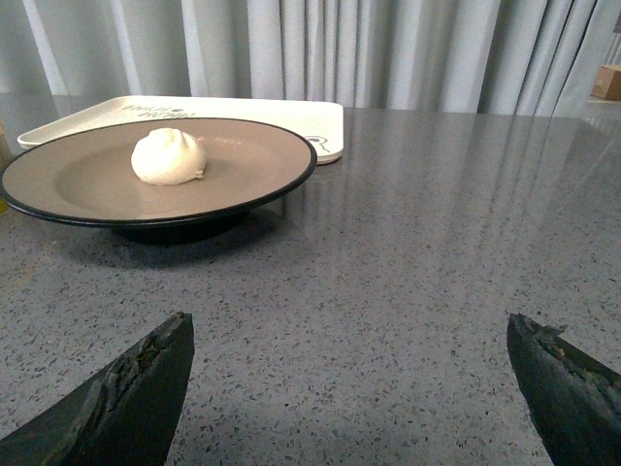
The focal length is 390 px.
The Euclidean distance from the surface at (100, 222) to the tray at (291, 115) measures 445 mm.
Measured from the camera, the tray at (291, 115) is 597 mm away.
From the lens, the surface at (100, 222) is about 199 mm away.
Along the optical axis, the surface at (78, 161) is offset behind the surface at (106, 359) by 121 mm.
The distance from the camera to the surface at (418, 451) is 147 mm.
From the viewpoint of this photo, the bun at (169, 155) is 289 mm away.
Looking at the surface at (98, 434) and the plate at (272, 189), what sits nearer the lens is the surface at (98, 434).
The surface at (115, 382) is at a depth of 71 mm.
